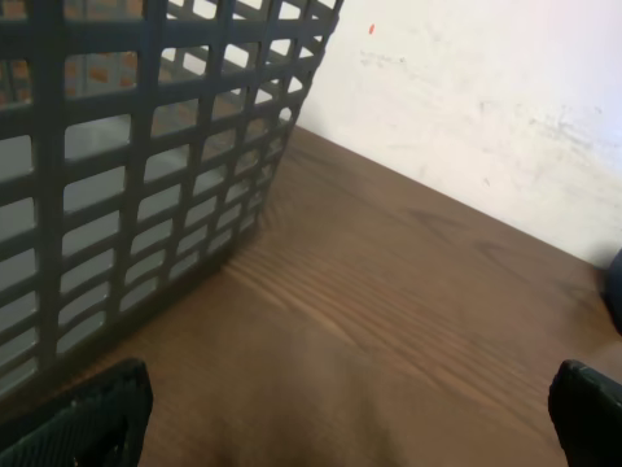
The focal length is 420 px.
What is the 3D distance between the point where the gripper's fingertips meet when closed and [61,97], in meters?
0.115

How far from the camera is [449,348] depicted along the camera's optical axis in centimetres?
35.3

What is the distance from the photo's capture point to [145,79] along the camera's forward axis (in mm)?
153

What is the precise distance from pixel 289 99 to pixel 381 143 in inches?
14.82

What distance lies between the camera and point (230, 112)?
21.9cm

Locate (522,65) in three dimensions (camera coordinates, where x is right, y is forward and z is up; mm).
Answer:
(263, 499, 209)

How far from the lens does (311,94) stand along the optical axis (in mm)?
629

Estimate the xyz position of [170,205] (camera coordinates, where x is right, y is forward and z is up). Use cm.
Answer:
(-7.0, 21.9, 1.4)

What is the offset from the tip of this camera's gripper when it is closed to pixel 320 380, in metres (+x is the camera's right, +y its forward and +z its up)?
(0.000, 0.200, -0.069)

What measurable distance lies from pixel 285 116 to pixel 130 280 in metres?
0.146

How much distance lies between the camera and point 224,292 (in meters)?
0.338

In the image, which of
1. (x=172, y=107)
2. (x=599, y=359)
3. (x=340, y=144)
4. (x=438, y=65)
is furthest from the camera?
(x=340, y=144)

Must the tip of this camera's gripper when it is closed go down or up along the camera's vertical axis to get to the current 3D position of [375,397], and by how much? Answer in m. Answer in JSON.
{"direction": "down", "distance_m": 0.082}

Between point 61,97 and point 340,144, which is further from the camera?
point 340,144

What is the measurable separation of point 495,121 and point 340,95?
0.726ft

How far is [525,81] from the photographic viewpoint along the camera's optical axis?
0.505m

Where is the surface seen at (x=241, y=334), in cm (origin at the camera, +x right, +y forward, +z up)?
(-4.9, 30.9, -7.3)

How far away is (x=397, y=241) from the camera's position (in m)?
0.469

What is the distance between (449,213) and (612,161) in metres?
0.214

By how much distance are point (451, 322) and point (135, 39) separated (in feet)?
1.110

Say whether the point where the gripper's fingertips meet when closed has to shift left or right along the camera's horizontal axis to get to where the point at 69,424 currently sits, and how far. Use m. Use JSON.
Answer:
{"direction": "left", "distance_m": 0.049}

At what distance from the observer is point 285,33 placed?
21.5 centimetres

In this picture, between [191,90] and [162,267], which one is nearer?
[191,90]

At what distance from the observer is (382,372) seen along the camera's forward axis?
313 millimetres

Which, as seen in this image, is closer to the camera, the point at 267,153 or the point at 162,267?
the point at 162,267

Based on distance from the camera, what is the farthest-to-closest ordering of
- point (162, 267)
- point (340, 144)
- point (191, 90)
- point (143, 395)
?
1. point (340, 144)
2. point (162, 267)
3. point (191, 90)
4. point (143, 395)

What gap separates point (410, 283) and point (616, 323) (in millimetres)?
262
